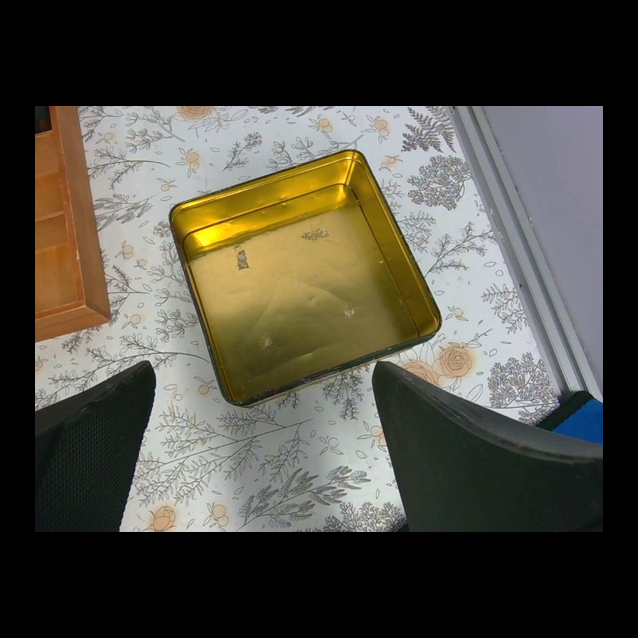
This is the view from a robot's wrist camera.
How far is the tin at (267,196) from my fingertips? 9.1 in
